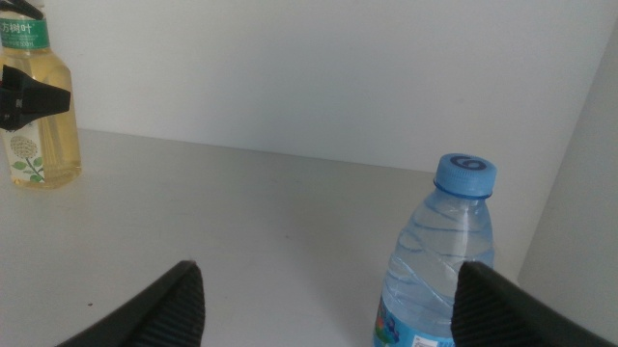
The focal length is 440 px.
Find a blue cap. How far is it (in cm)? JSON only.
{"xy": [466, 173], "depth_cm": 23.2}
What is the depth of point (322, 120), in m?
0.63
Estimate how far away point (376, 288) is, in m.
0.39
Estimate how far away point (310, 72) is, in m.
0.60
